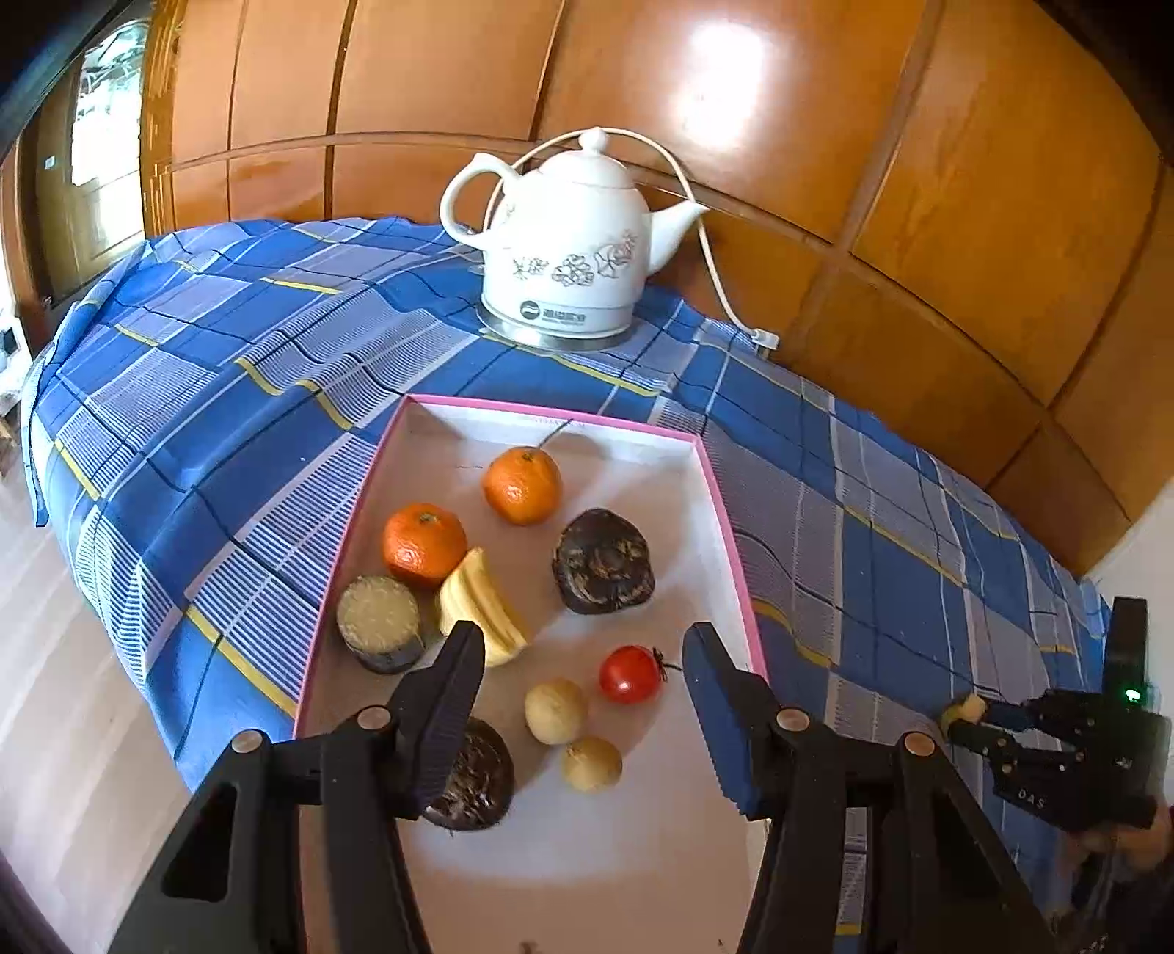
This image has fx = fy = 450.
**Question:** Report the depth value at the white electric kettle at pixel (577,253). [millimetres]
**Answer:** 313 mm.

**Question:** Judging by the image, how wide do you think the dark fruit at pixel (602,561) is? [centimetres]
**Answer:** 4.5 cm.

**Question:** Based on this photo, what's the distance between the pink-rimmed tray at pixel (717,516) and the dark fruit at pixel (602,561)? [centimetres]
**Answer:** 7.8 cm.

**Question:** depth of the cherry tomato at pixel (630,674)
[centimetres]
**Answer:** 17.6 cm.

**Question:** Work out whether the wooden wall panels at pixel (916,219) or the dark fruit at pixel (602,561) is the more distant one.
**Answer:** The wooden wall panels.

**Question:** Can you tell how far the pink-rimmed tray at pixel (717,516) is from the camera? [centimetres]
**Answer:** 24.2 cm.

